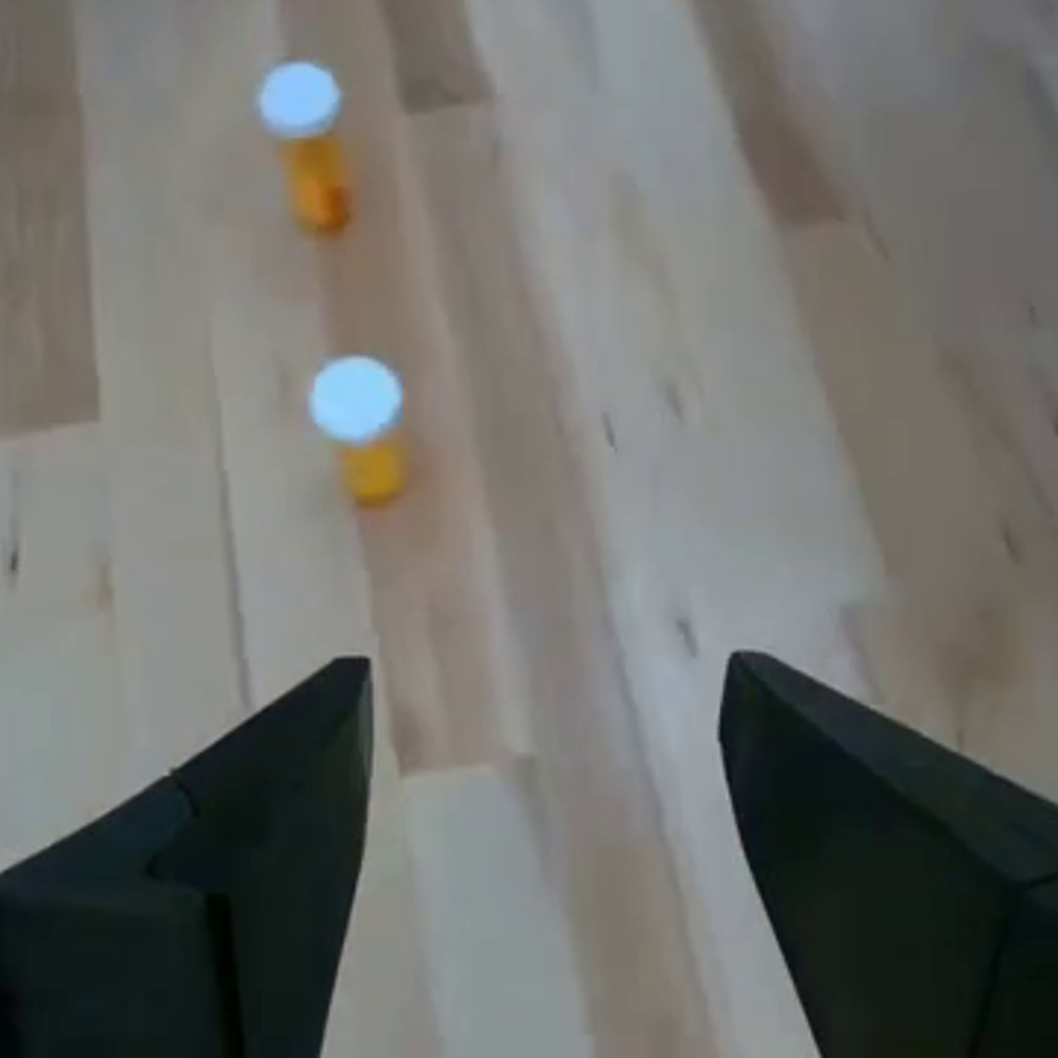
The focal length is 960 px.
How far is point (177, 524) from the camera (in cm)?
33.5
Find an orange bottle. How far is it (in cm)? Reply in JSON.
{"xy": [354, 386], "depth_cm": 28.3}
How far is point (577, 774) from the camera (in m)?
0.305
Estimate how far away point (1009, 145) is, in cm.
38.1
